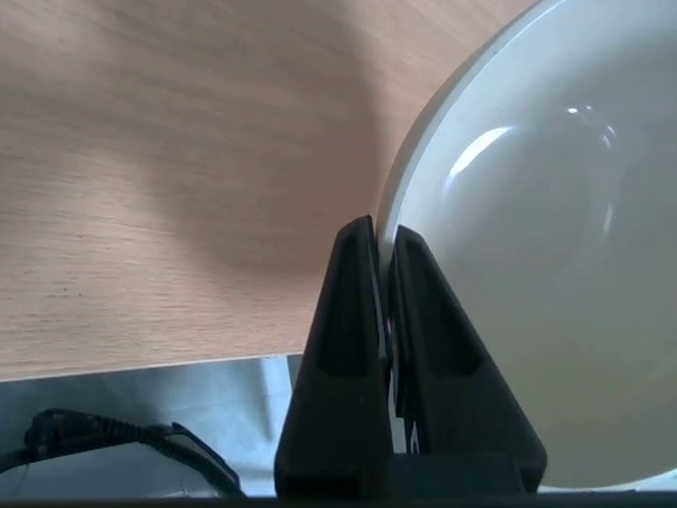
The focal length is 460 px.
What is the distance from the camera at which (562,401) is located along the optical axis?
16.9cm

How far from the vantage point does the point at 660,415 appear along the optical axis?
167 mm

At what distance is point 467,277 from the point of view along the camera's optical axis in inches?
6.49

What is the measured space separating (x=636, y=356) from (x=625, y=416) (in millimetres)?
24

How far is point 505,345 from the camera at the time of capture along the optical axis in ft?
0.560

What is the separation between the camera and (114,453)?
63.8 centimetres

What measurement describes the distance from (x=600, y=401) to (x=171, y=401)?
87.0 centimetres

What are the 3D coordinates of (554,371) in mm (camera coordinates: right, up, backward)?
(83, -45, -173)

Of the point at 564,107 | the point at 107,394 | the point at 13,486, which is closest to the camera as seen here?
the point at 564,107

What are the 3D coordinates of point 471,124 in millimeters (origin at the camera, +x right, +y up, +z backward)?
(42, 40, -142)

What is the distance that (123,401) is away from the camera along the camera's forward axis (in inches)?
32.88

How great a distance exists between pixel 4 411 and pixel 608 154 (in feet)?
2.901

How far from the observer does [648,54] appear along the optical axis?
141mm

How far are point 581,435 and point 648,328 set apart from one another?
0.052m

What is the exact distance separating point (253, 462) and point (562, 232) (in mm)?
1004

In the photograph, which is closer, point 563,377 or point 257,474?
point 563,377

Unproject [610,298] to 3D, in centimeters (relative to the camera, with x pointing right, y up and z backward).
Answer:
(10.8, -1.8, -17.8)

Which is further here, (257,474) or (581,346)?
(257,474)

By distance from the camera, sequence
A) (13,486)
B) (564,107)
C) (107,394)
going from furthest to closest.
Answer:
1. (107,394)
2. (13,486)
3. (564,107)

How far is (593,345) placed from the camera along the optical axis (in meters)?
0.176

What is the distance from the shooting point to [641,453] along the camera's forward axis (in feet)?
0.520

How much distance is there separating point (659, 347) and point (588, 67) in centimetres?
11.2

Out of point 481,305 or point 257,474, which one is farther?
point 257,474
